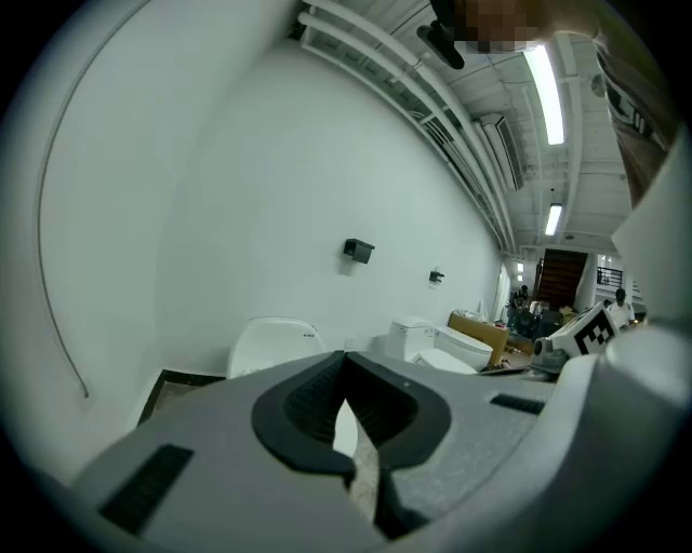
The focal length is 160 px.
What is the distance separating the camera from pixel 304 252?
947 millimetres

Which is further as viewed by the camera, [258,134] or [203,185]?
[258,134]

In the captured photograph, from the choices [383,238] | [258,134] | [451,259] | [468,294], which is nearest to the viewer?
[258,134]

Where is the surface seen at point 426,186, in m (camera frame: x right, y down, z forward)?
(0.847, -0.933, 1.503)

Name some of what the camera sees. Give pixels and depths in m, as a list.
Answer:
- toilet (275, 344): 0.622 m

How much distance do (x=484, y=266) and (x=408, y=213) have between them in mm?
2994

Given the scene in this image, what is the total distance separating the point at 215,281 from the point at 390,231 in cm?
125.1

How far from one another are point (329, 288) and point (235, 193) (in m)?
0.782

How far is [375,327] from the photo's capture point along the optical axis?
1339 mm

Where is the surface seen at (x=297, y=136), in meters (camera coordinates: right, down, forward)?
(-0.298, -0.850, 0.807)

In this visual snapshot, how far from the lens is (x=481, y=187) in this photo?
6.293 feet

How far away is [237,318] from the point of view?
0.786 meters

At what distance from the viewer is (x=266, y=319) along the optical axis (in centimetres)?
62.2

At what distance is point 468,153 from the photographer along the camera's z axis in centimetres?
143.5

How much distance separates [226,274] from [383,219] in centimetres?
112.6

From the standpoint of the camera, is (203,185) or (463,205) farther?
(463,205)

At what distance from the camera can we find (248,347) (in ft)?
1.786

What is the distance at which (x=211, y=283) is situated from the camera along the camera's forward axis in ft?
2.293
